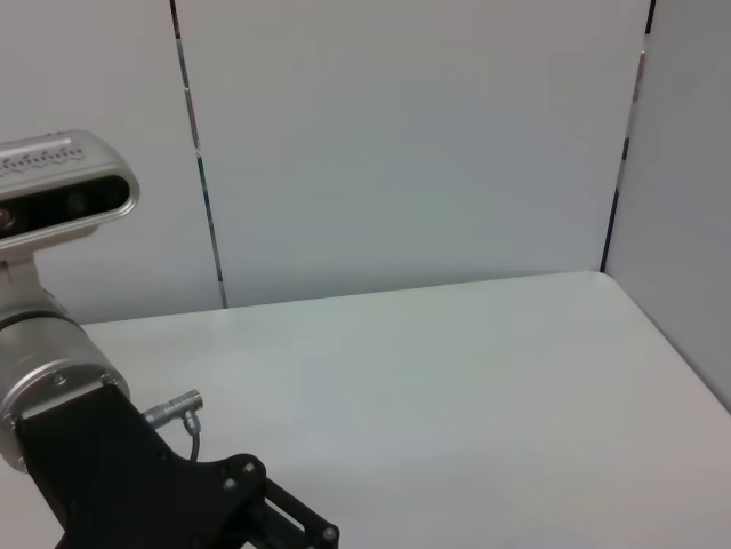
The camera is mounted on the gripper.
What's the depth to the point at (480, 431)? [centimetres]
~54.4 centimetres.
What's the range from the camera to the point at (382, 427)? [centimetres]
~54.9 centimetres.
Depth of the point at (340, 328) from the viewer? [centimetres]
~65.5 centimetres.
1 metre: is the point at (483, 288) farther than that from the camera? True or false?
False.
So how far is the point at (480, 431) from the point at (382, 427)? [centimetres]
~7.7 centimetres.
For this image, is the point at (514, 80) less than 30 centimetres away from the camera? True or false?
False.
